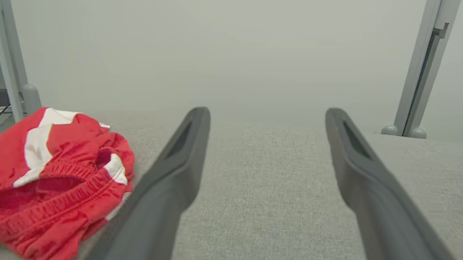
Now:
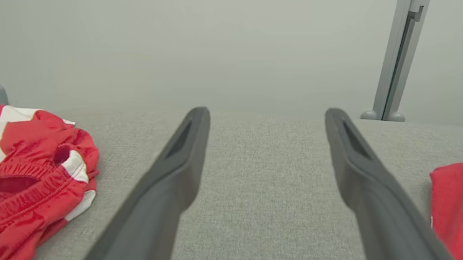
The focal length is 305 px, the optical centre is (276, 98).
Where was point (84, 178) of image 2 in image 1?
[123, 181]
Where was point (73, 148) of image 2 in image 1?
[113, 152]
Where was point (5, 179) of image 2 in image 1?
[52, 178]
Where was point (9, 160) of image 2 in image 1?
[55, 160]
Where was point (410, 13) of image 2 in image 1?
[435, 30]
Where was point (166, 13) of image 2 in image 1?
[194, 23]
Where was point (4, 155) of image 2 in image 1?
[51, 155]
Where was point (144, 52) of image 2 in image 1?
[171, 60]
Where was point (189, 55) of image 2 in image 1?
[214, 63]
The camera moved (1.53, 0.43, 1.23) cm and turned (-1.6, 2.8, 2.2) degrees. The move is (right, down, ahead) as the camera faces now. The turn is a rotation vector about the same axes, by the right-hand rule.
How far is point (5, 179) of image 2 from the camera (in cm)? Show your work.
Same point in image 1: (52, 178)
Lens distortion: too large to triangulate
Depth by eye ≈ 23.2 cm
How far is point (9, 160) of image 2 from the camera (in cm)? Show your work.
Same point in image 1: (55, 160)
Lens distortion: too large to triangulate
Depth by eye ≈ 24.4 cm
